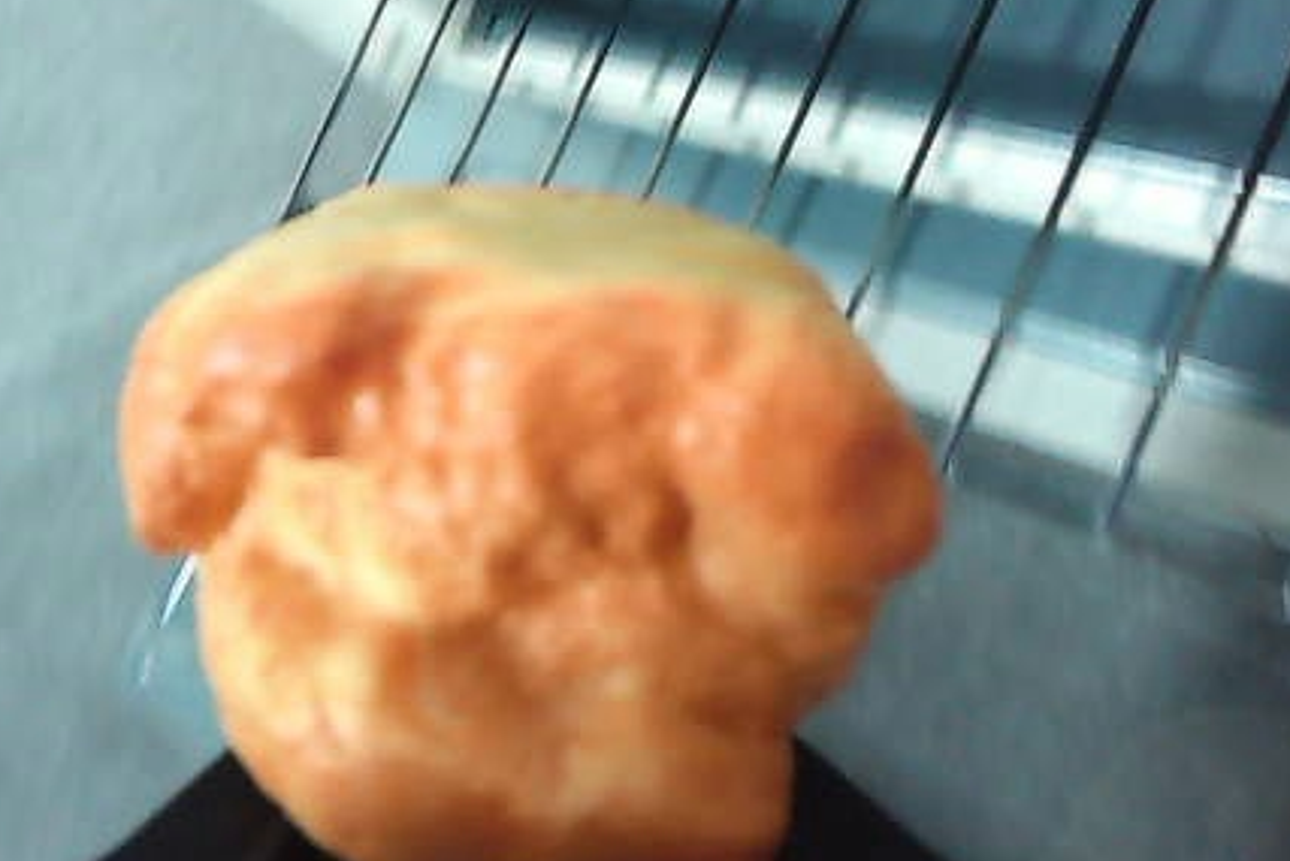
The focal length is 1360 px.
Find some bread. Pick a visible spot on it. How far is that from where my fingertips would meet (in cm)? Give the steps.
Where the fingertips would meet: pixel (518, 685), depth ≈ 12.3 cm
Bread: pixel (530, 545), depth ≈ 7.2 cm
Forward = object depth − fingertip depth = 7.2 − 12.3 = -5.1 cm
Right of the fingertips ≈ 0.0 cm
Down from the fingertips ≈ -2.0 cm
Total distance = √(forward² + right² + down²) = √((-5.1)² + 0.0² + (-2.0)²) = 5.5 cm
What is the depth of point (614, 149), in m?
0.308
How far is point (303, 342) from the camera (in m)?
0.076
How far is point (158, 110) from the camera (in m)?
0.475
